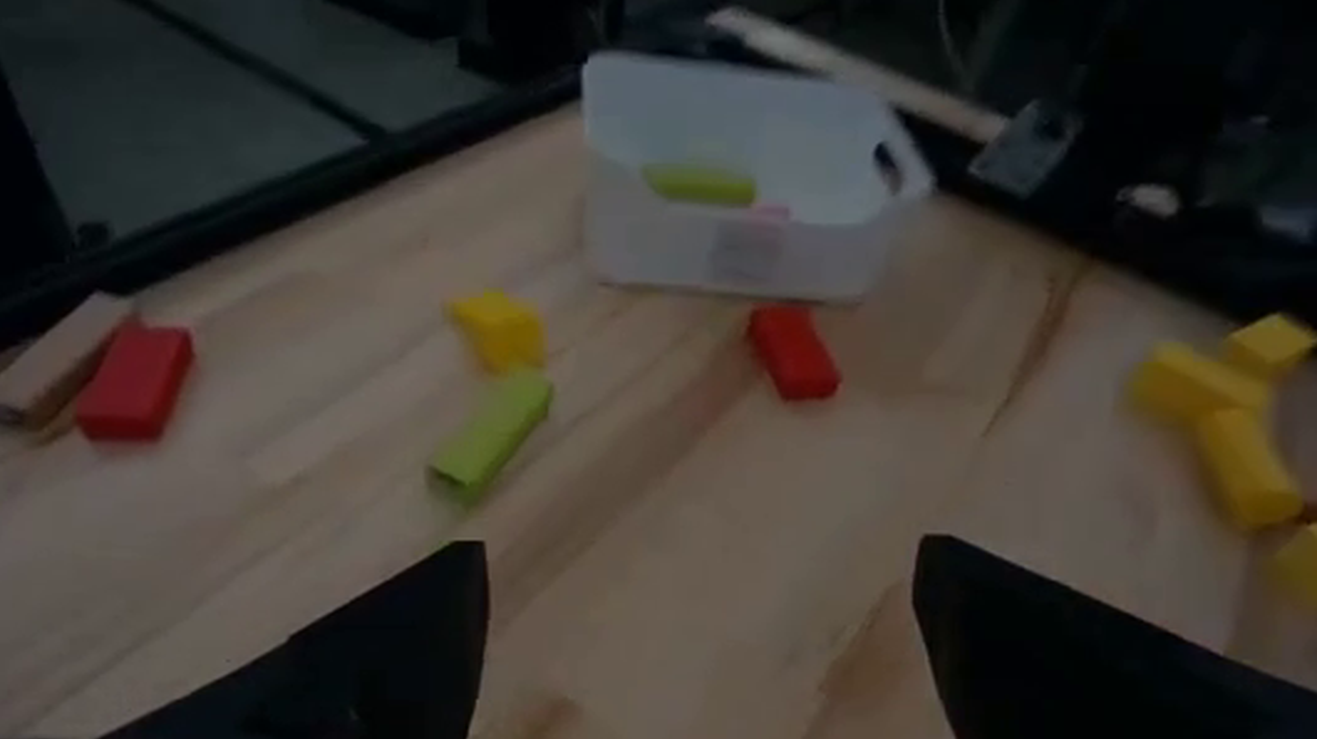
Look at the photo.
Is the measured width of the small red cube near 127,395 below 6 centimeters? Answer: Yes
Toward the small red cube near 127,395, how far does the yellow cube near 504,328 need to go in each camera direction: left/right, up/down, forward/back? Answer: 15.5 centimeters to the left, then 3.7 centimeters down, then 5.8 centimeters back
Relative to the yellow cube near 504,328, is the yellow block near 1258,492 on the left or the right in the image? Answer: Right
